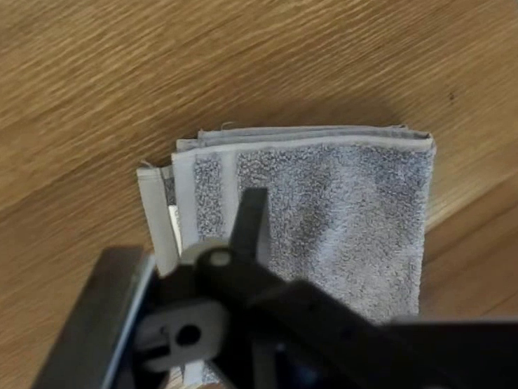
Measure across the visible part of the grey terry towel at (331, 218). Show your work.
Physical size ≈ 16.3 cm
Edges: (177, 202), (424, 228)
Size in pixels = √((424 − 177)² + (228 − 202)²) = 248 px
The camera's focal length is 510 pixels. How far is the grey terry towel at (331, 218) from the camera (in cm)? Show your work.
Depth = focal length × physical size / size in pixels = 510 × 16.3 / 248 = 33.5 cm
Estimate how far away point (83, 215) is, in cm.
32.2
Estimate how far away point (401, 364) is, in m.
0.07
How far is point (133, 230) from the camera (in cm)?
33.2
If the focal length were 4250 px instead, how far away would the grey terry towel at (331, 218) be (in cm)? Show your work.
Depth = focal length × physical size / size in pixels = 4250 × 16.3 / 248 = 279.3 cm
